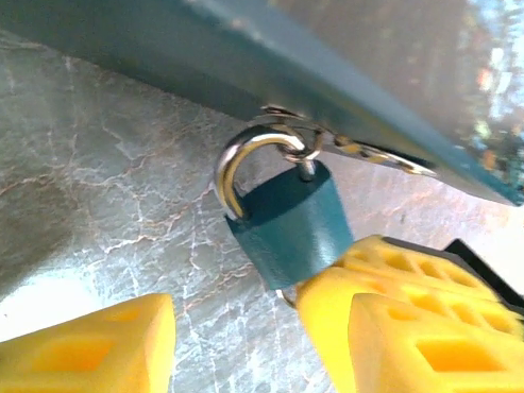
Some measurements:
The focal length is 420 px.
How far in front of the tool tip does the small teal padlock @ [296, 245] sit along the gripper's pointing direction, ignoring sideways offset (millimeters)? 11
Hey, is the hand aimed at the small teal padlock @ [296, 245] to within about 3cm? Yes.
